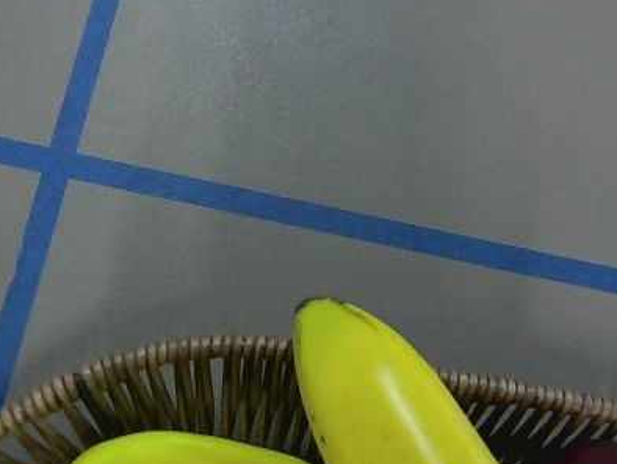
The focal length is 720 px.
1. how far away is point (329, 250) from the camera in this shot
a: 75 centimetres b: 27 centimetres c: 45 centimetres d: 126 centimetres
b: 27 centimetres
2. Checking: how far is point (271, 329) from my camera right now?
a: 26 centimetres b: 71 centimetres c: 43 centimetres d: 118 centimetres
a: 26 centimetres
3. I'm trying to tell which is farther from the camera, point (340, 312) or point (494, 279).
a: point (340, 312) b: point (494, 279)
b: point (494, 279)
4. How far into the scene is point (144, 129), counting from the camera?
a: 15 centimetres b: 27 centimetres c: 49 centimetres
b: 27 centimetres
